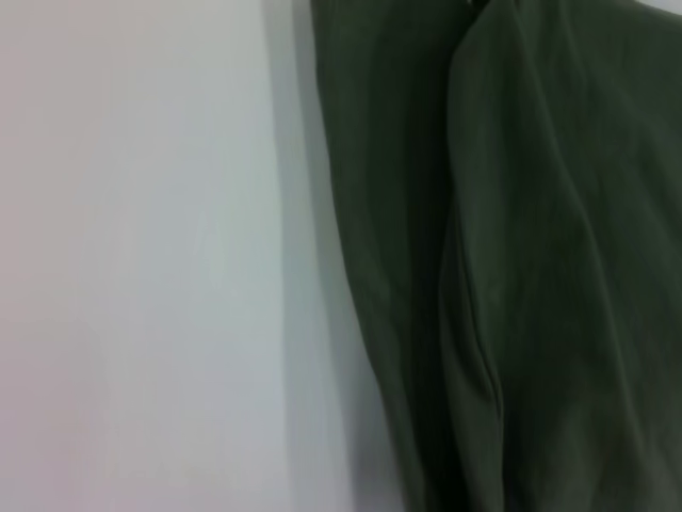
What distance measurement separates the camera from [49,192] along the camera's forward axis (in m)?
0.181

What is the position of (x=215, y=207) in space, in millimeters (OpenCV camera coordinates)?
(-36, -16, 199)

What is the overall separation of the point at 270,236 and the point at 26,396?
8.1 cm

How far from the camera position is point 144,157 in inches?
7.61

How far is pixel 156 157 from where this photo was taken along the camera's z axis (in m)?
0.195

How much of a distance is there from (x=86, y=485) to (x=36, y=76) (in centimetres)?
11.4

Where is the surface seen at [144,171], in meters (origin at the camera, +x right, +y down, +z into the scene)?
(-0.056, -0.026, 0.192)

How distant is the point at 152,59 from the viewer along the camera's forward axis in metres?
0.200

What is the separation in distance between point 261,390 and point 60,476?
0.057 m

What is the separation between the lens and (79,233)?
0.597ft

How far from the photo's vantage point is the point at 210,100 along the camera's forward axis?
0.205 meters

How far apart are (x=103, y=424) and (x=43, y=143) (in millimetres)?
79

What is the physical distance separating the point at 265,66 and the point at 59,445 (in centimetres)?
13.0

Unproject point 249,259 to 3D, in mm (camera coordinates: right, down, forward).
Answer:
(-26, 0, 200)

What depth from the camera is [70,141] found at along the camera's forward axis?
18.6cm

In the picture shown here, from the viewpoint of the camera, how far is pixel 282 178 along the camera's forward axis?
0.210 m

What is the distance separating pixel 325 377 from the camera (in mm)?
203

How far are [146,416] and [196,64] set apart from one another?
0.354 ft
